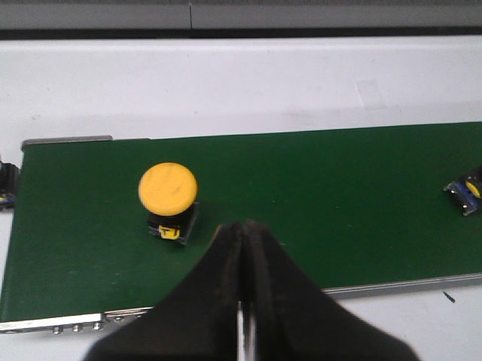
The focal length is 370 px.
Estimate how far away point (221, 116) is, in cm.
44.5
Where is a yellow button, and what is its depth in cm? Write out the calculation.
Pixel: (168, 186)
Edge pixels: (138, 189), (196, 189)
Span in the image = 196 - 138 = 58 px
Real span ≈ 3.9 cm
Distance = focal length · real span / span in the image = 370 · 3.9 / 58 = 24.9 cm
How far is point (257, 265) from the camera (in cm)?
8.9
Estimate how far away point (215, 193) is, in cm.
32.4
